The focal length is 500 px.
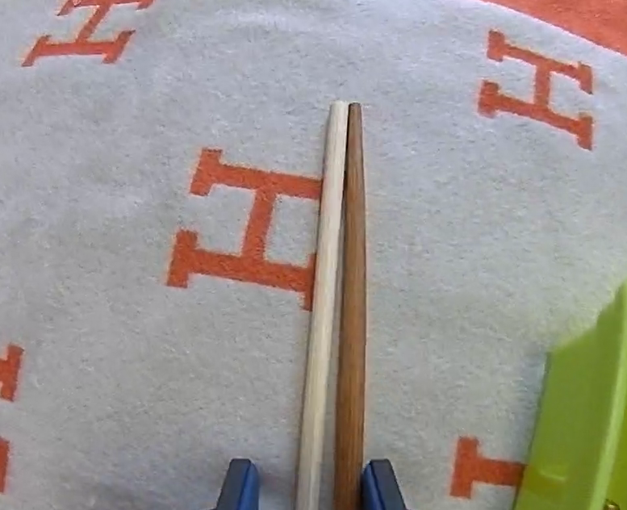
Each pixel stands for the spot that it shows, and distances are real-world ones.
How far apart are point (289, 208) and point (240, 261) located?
2.1cm

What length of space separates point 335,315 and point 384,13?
0.118m

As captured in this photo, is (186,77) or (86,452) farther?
(186,77)

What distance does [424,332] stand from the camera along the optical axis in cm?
13.2

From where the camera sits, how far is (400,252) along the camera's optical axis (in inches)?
5.51

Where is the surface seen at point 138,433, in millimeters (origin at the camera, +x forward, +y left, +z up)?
(121, 48, -47)

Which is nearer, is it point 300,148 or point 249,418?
point 249,418

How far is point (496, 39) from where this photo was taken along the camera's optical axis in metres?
0.171

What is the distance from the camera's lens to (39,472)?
0.116m

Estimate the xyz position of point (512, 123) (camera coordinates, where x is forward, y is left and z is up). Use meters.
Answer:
(0.157, -0.068, 0.048)

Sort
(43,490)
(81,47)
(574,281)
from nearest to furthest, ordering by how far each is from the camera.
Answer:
(43,490), (574,281), (81,47)

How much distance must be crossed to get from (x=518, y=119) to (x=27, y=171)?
0.551ft

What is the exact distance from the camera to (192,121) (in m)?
0.153

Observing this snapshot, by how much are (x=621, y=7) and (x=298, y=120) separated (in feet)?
0.595

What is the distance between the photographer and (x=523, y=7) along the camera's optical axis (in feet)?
0.588

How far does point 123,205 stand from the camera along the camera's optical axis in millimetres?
143

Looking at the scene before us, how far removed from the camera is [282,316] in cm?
13.3

